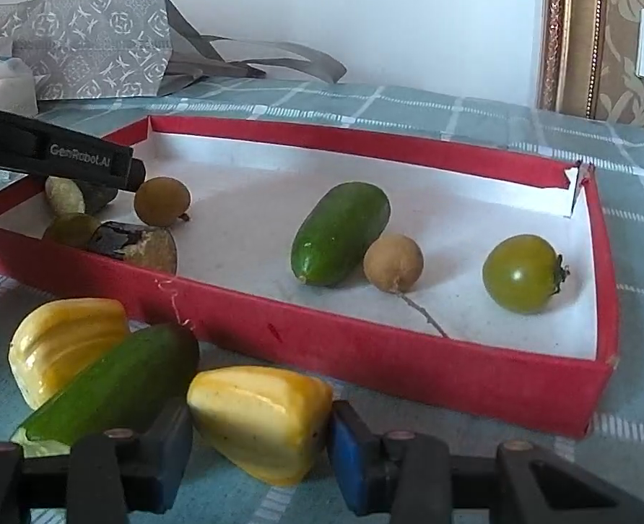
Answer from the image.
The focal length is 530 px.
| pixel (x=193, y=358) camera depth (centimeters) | 17.8 |
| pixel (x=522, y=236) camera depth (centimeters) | 22.9 |
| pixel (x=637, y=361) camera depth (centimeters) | 20.8 |
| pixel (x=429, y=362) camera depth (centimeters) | 17.3 |
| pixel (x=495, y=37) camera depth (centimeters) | 70.4 |
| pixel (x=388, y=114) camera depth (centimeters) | 51.2 |
